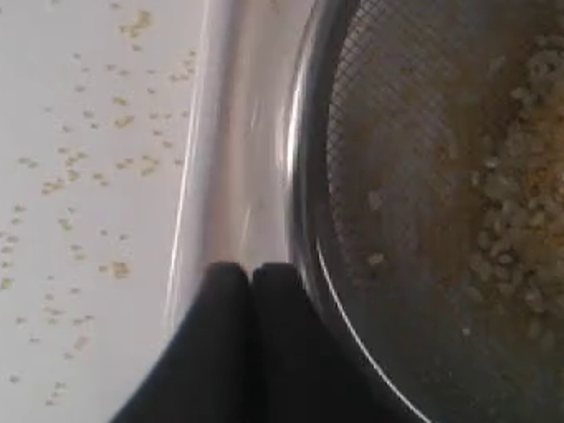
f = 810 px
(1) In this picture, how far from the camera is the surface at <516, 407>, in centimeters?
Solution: About 22.5 centimeters.
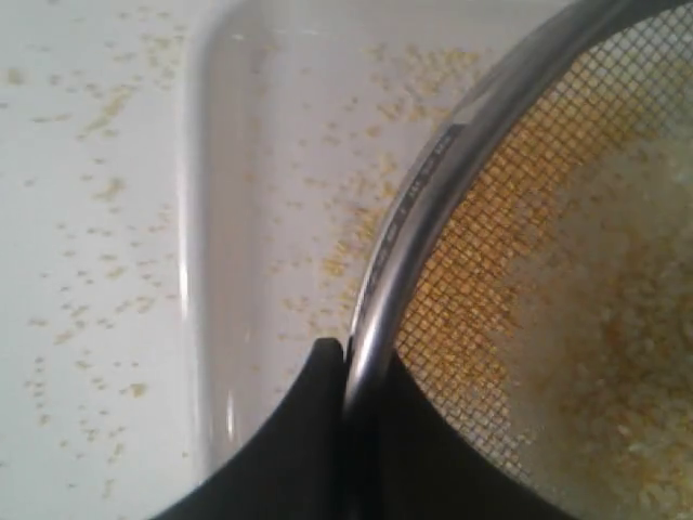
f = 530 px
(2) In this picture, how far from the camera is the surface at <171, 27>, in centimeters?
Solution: About 15.7 centimeters.
